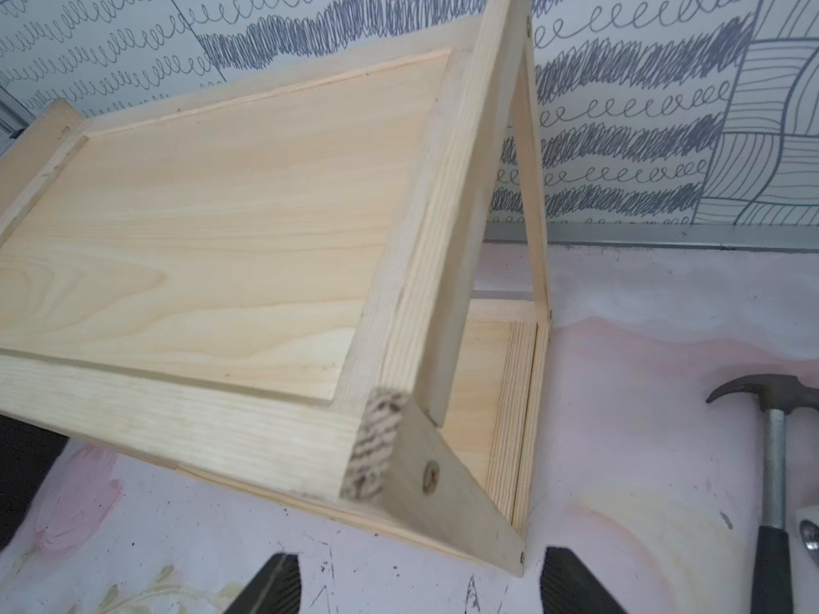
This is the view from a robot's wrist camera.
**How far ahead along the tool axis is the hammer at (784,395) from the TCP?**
The hammer at (784,395) is 5.5 in ahead.

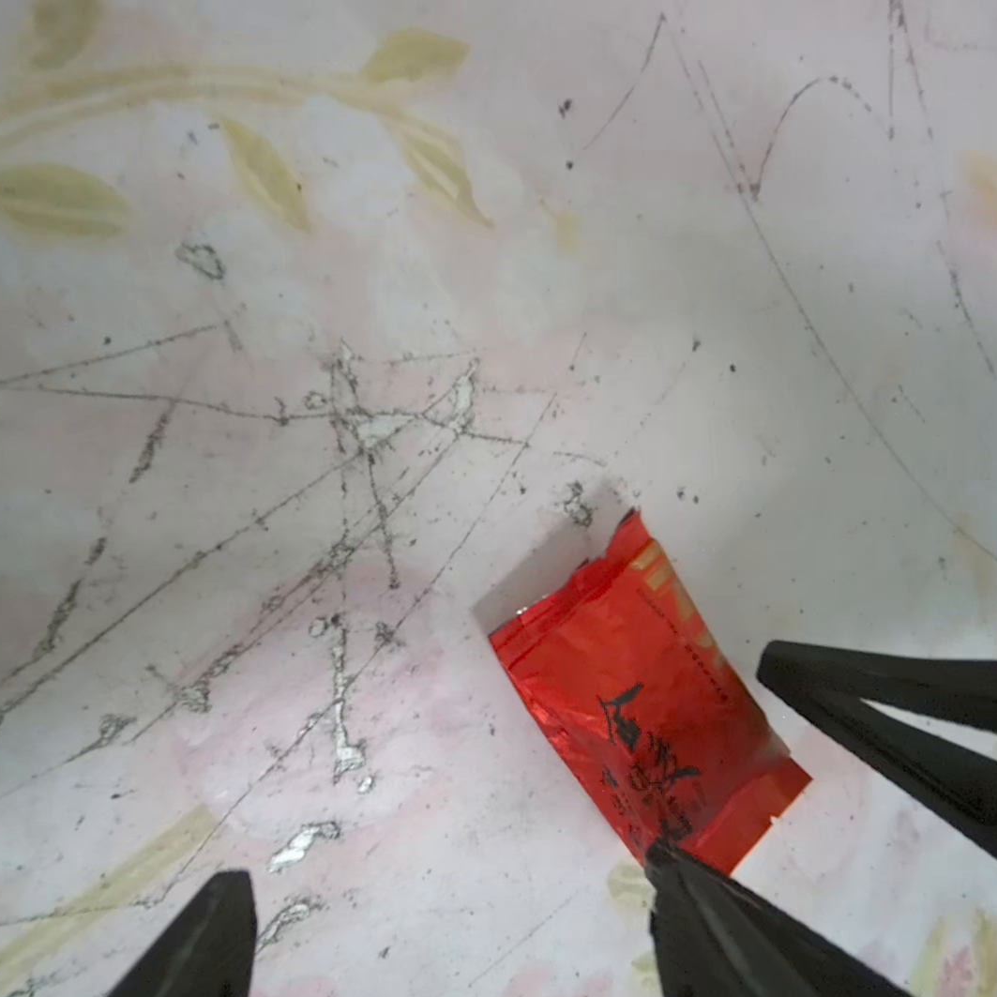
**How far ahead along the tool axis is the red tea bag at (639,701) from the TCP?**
The red tea bag at (639,701) is 2.6 in ahead.

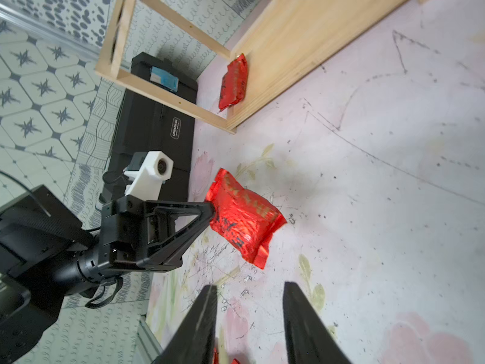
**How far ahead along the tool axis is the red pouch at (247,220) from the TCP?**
The red pouch at (247,220) is 3.7 in ahead.

